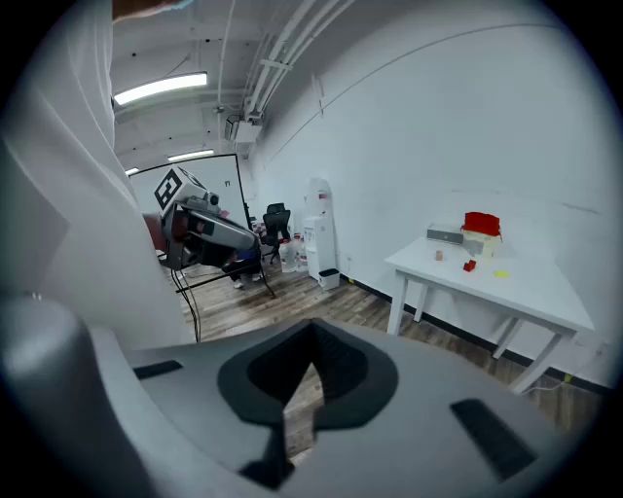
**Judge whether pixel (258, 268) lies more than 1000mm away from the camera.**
Yep

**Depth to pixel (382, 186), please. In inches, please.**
42.7

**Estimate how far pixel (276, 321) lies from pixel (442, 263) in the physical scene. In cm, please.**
132.1

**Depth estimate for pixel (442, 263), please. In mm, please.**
500

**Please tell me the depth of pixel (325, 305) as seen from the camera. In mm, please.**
1412

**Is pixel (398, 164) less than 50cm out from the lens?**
Nope

